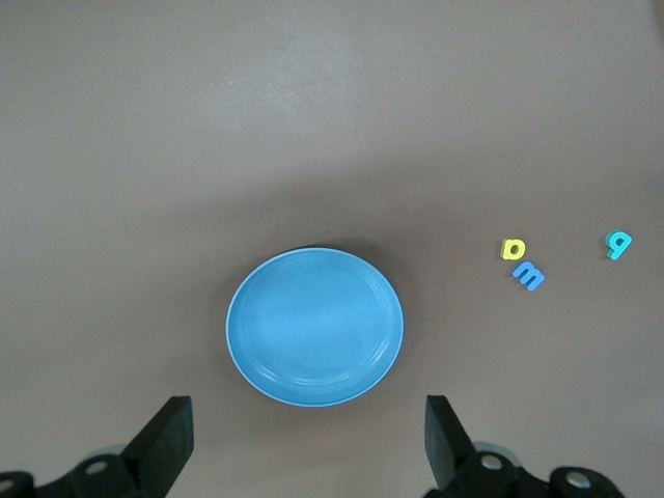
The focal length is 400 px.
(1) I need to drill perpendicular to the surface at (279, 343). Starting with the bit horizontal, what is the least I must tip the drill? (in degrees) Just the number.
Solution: 88
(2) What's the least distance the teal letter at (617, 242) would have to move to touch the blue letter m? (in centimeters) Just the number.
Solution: 7.9
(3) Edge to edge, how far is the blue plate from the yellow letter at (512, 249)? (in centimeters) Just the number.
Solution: 12.9
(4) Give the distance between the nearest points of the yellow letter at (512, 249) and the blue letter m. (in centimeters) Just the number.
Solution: 0.8
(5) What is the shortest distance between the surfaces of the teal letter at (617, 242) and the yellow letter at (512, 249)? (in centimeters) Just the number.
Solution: 9.6
